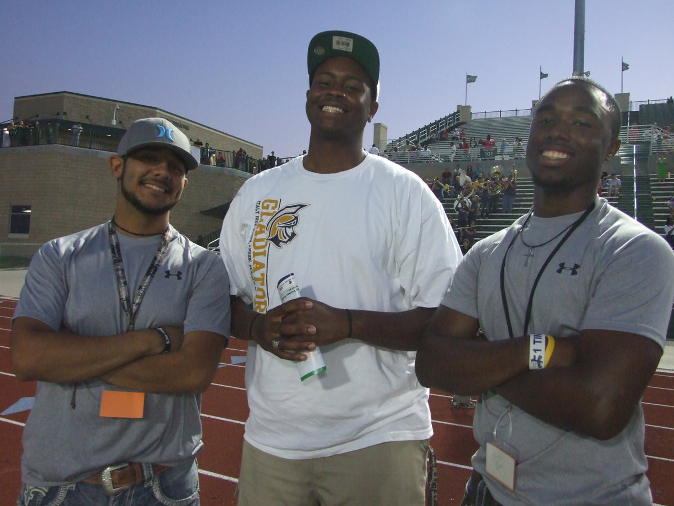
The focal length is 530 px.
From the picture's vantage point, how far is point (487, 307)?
1726 millimetres

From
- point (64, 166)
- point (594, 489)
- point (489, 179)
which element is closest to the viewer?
point (594, 489)

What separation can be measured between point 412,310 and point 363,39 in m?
1.06

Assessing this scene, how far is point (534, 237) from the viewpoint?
1.69m

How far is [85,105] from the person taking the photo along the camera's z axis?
2817 cm

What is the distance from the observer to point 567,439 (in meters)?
1.46

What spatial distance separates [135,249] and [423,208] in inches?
43.7

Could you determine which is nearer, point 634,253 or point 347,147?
point 634,253

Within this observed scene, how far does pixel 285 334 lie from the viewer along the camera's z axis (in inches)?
67.7

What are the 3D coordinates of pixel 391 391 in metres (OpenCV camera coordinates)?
(0.19, 0.48, 1.85)

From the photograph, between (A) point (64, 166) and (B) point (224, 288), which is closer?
(B) point (224, 288)

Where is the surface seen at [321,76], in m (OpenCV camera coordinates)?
(-0.06, -0.70, 2.08)

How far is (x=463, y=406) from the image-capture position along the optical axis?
18.0ft

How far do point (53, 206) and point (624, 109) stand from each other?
31.8 meters

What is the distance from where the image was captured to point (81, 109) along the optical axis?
2809 cm

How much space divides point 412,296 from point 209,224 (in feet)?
79.2

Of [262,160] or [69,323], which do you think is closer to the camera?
[69,323]

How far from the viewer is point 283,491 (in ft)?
6.00

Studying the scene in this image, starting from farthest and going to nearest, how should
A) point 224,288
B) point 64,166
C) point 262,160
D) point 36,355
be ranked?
point 262,160 > point 64,166 > point 224,288 > point 36,355

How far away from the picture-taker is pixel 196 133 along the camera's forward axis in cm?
3103

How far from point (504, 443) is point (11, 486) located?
3.33 metres

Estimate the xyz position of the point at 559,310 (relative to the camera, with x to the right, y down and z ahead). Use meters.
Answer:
(0.65, 0.17, 1.53)

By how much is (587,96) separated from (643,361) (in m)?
0.83
